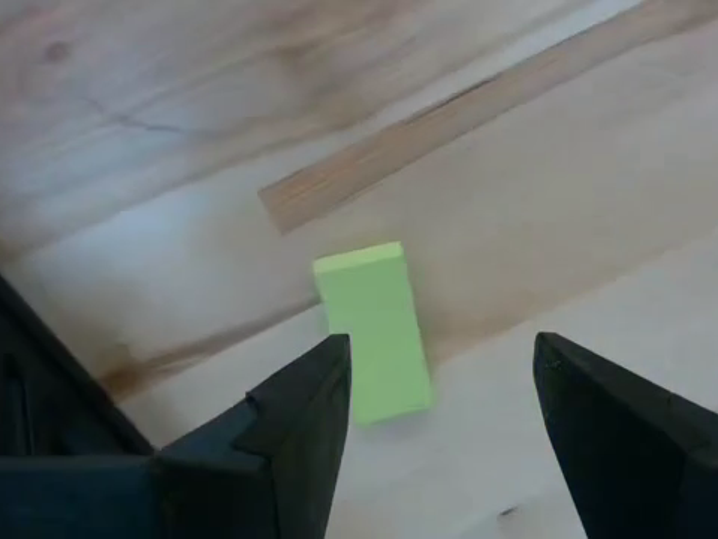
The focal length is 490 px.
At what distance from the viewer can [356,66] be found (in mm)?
150

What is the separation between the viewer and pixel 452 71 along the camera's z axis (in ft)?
0.498

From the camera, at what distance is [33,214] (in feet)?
0.526

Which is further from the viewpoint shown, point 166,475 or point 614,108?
point 614,108

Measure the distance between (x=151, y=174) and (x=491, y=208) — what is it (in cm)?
11.3

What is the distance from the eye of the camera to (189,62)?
0.147 m

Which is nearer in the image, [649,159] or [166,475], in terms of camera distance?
[166,475]

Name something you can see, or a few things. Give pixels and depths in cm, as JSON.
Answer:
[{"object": "light yellow-green rectangular block", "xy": [374, 333], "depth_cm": 17.2}]

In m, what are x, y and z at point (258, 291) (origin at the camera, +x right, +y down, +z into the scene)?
(-0.035, 0.008, 0.175)

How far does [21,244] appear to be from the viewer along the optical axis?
0.536ft

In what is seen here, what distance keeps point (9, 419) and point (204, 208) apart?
8.1 centimetres

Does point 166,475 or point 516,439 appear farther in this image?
point 516,439

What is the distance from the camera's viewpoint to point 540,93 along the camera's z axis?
0.155 meters

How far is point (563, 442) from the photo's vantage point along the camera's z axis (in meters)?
0.087

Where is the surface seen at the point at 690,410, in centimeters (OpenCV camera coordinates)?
(4.7, 2.0, 6.5)

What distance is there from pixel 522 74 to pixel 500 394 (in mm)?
125

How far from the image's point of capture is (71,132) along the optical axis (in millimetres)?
152

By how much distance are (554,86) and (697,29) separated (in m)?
0.052
